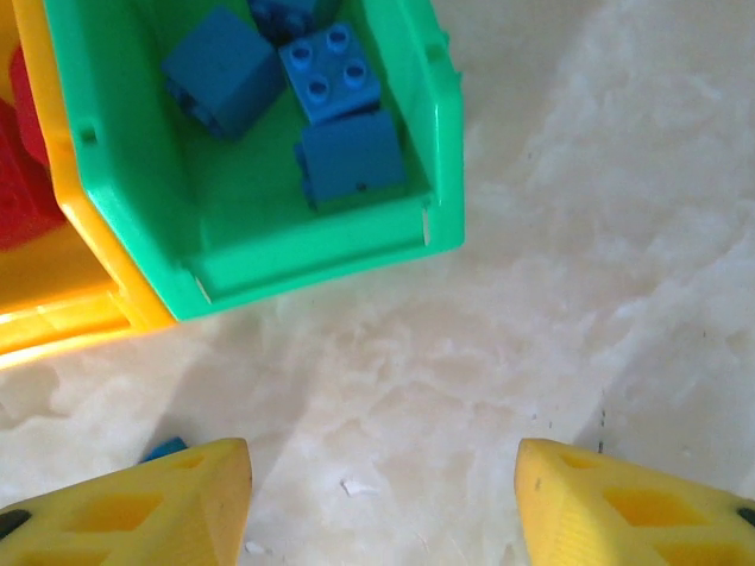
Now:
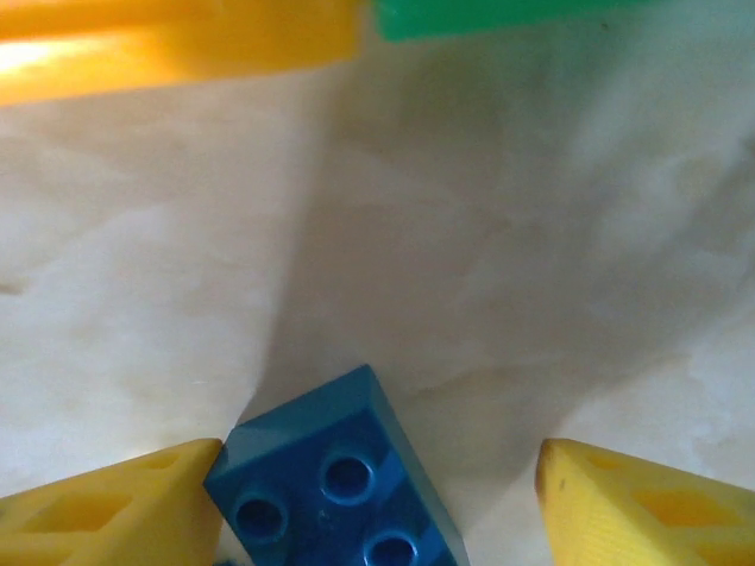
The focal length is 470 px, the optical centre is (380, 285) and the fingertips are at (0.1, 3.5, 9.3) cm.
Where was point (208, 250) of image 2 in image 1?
[144, 391]
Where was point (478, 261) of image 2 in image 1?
[260, 385]
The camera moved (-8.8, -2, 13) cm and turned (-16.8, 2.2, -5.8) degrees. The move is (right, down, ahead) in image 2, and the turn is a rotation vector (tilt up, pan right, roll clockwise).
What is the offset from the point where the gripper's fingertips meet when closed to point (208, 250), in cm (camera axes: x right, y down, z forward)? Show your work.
Same point in image 1: (144, 391)
Lens distortion: small
Corrected for the turn = (144, 391) rotated by (16.8, -2.2, 5.8) degrees = (122, 227)
Disparity in x = 122 - 208 = -86 px
Pixels from centre = 122 - 380 = -258 px
Depth = (focal length * move right - pixels from centre * move ahead) / disparity = (470 * (-8.8) - (-258) * 13) / (-86) = (-4136 - (-3354)) / (-86) = -782 / (-86) = 9.1 cm
Right of the camera = (x - centre x) * depth / focal length = (208 - 380) * 9.1 / 470 = -3.3 cm
Down from the camera = (y - centre y) * depth / focal length = (250 - 285) * 9.1 / 470 = -0.7 cm
Offset = (right, down, depth) - fingertips = (-3.3, -0.7, 9.1) - (0.1, 3.5, 9.3) = (-3.4, -4.2, -0.2) cm
If I closed now, would that point be between the fingertips? no
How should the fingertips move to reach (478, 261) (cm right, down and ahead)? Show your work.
Same point in image 1: (260, 385)
Lens distortion: small
Corrected for the turn = (260, 385) rotated by (16.8, -2.2, 5.8) degrees = (240, 233)
Disparity in x = 240 - 478 = -238 px
Pixels from centre = 240 - 380 = -140 px
Depth = (focal length * move right - pixels from centre * move ahead) / disparity = (470 * (-8.8) - (-140) * 13) / (-238) = (-4136 - (-1820)) / (-238) = -2316 / (-238) = 9.7 cm
Right of the camera = (x - centre x) * depth / focal length = (478 - 380) * 9.7 / 470 = 2.0 cm
Down from the camera = (y - centre y) * depth / focal length = (261 - 285) * 9.7 / 470 = -0.5 cm
Offset = (right, down, depth) - fingertips = (2.0, -0.5, 9.7) - (0.1, 3.5, 9.3) = (1.9, -4.0, 0.4) cm
If I closed now, would that point be between the fingertips? no
